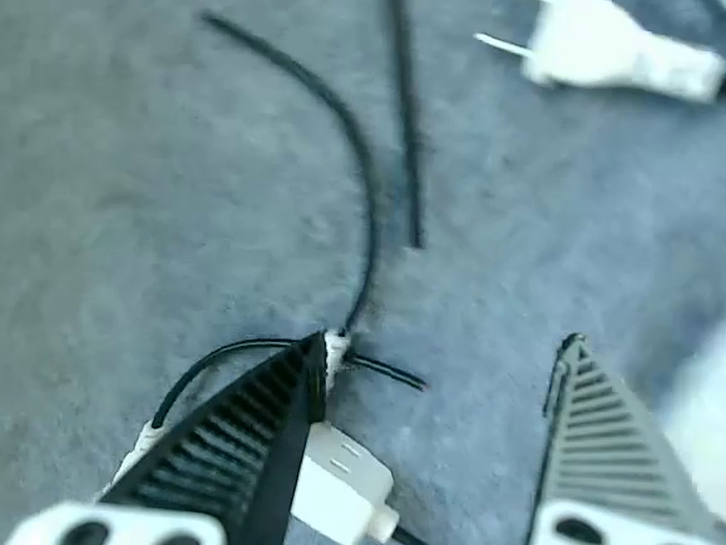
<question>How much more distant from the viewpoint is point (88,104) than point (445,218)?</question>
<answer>0.043 metres.</answer>
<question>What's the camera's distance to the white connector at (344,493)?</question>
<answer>Roughly 0.182 metres.</answer>
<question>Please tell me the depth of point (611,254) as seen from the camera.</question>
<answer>Somewhere near 0.155 metres.</answer>
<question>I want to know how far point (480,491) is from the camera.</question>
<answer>0.190 metres.</answer>
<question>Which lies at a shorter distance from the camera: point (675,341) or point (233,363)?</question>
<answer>It's point (675,341).</answer>
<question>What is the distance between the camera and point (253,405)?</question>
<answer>0.104 metres from the camera.</answer>
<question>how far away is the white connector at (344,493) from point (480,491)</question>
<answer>Around 0.046 metres.</answer>
